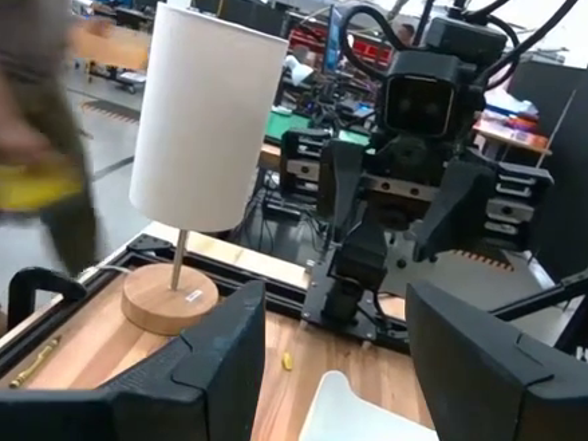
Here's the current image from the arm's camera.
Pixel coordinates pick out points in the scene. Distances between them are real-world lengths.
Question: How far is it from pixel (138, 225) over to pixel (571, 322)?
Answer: They're about 2.38 metres apart.

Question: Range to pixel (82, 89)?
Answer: Estimated at 5.02 metres.

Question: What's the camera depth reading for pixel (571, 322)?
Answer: Depth: 0.65 metres.

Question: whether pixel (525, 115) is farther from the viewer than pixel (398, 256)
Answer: Yep.

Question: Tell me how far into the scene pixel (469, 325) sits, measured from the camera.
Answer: It's 0.08 metres away.

